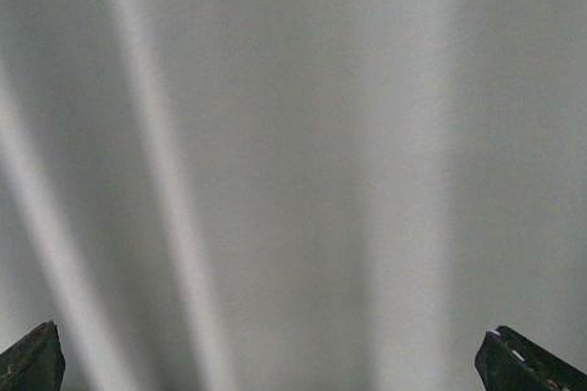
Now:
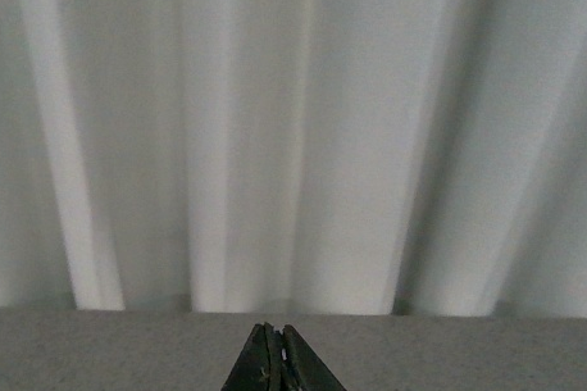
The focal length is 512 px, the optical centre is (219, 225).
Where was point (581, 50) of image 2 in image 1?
out of view
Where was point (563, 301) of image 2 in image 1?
out of view
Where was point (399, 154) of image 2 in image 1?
out of view
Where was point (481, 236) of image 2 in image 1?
out of view
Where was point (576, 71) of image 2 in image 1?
out of view
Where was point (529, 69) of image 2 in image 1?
out of view
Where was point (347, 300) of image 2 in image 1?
out of view
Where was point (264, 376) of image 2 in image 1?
on the gripper
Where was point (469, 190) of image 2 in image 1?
out of view
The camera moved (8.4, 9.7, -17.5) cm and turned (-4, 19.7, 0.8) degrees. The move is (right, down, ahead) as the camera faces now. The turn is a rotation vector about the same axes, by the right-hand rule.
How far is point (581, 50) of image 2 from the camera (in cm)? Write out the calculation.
Match in image 1: out of view, so can't triangulate
Depth by eye ≈ 41.6 cm
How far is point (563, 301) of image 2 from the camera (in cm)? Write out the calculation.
Match in image 1: out of view, so can't triangulate
Depth by eye ≈ 60.8 cm
